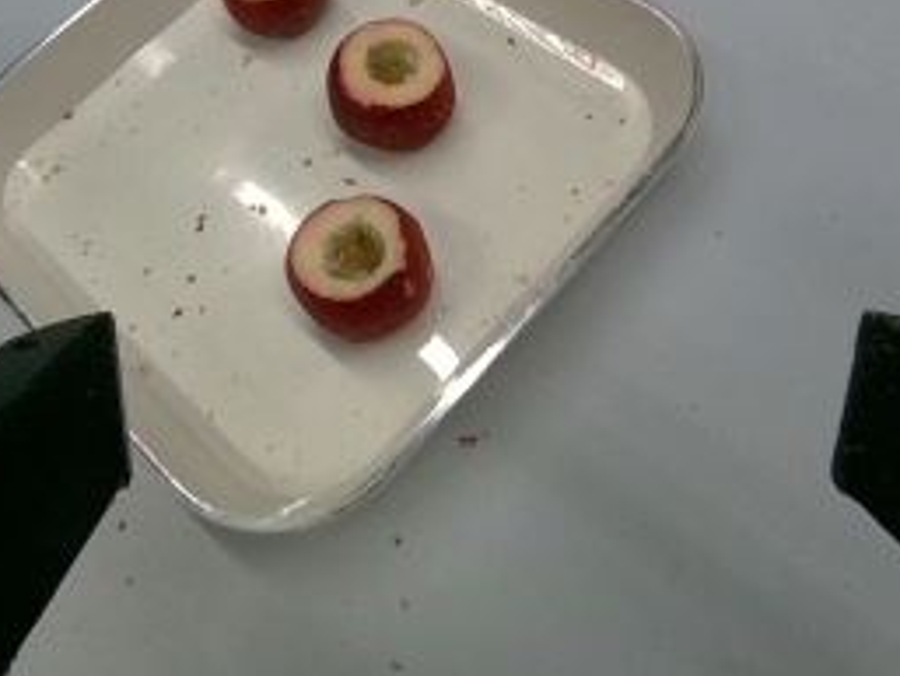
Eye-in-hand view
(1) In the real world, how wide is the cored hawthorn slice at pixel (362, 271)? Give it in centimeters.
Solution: 3.0 centimetres.
